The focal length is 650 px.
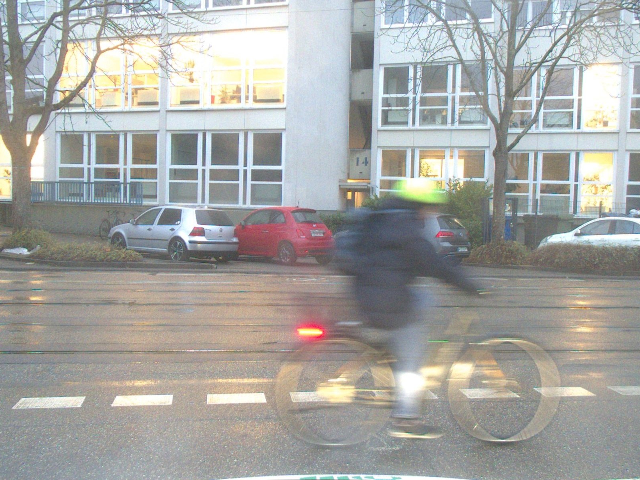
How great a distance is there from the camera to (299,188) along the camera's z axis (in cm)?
2532

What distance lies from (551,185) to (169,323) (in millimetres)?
25688

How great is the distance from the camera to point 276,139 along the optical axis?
29.0 meters

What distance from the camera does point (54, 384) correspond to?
17.8 ft

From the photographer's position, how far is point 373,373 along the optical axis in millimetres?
3994

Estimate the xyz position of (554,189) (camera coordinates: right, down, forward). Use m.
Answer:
(10.90, -2.22, 30.05)

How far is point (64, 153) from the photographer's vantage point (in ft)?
93.2

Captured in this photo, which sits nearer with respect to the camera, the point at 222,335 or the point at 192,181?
the point at 222,335

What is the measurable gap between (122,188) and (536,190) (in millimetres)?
18710

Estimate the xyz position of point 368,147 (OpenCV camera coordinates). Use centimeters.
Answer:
(263, -475, 3488)

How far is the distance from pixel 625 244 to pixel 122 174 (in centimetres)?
1925

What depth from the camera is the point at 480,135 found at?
95.9 ft

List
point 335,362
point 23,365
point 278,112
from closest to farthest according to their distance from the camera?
point 335,362
point 23,365
point 278,112

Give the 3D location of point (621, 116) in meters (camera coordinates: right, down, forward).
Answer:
(13.53, -5.30, 29.00)

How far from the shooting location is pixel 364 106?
34.7m

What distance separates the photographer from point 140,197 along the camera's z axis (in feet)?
82.8

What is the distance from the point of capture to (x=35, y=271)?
14298 millimetres

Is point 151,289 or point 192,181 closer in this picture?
point 151,289

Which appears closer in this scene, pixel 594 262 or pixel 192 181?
pixel 594 262

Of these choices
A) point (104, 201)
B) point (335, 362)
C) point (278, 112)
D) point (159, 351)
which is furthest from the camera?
point (104, 201)

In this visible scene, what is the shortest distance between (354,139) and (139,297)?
26.8 meters

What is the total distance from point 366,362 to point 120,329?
4.50 meters

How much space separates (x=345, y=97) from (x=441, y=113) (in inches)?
183
